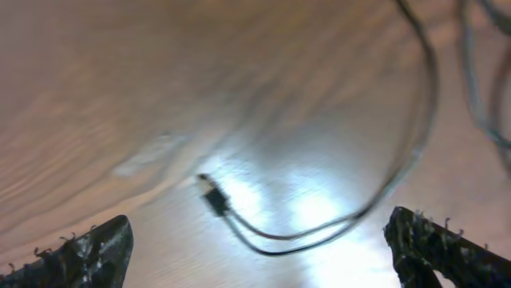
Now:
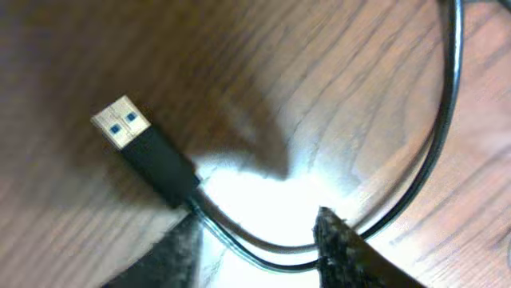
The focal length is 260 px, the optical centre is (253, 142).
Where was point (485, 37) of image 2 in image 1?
out of view
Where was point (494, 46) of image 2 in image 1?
out of view
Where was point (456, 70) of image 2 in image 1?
out of view
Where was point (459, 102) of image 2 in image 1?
out of view
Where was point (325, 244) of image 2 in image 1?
on the gripper
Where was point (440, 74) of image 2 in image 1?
out of view
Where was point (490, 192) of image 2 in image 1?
out of view
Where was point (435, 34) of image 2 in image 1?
out of view
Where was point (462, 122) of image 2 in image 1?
out of view
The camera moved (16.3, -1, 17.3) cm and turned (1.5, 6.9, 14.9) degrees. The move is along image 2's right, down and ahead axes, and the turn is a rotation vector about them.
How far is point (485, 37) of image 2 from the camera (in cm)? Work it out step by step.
In image 1: out of view, so can't triangulate
Depth by eye ≈ 11.1 cm
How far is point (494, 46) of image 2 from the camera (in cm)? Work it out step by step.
In image 1: out of view, so can't triangulate
Depth by eye ≈ 11.3 cm
